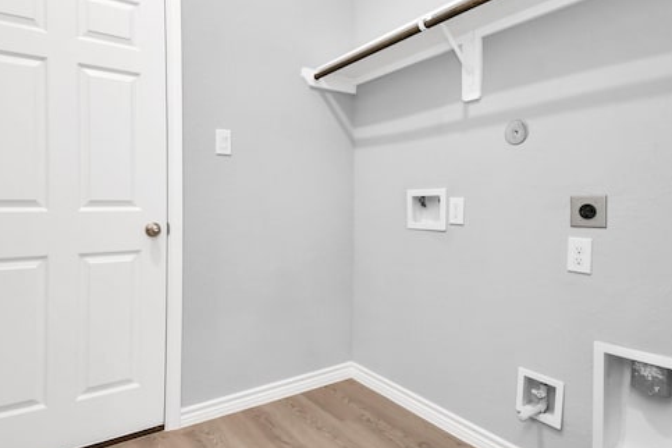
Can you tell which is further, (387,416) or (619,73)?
(387,416)

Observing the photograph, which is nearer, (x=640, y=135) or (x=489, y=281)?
(x=640, y=135)

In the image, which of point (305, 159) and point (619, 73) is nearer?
point (619, 73)

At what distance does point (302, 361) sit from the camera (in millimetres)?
2183

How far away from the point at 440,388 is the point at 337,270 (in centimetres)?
77

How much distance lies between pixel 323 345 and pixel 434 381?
63 cm

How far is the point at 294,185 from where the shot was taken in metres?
2.10

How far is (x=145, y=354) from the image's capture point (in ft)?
5.66

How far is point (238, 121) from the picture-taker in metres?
1.90

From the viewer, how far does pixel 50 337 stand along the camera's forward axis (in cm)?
153

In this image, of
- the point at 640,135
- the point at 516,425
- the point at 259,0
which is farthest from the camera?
the point at 259,0

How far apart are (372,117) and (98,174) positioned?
1.31 m

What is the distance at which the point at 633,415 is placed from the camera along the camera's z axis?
1319mm

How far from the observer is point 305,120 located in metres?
2.11

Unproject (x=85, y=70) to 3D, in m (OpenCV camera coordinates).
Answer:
(-0.96, -0.59, 1.53)

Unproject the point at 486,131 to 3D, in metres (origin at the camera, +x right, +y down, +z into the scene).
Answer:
(0.58, -0.36, 1.62)

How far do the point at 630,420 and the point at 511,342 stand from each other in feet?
1.29

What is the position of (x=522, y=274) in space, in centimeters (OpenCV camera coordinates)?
(67, 18, 153)

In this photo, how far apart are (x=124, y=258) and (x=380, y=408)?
134 centimetres

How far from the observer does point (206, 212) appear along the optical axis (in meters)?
1.85

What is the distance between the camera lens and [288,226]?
82.5 inches

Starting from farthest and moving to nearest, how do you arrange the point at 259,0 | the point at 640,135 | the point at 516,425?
1. the point at 259,0
2. the point at 516,425
3. the point at 640,135

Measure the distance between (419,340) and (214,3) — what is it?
5.90ft
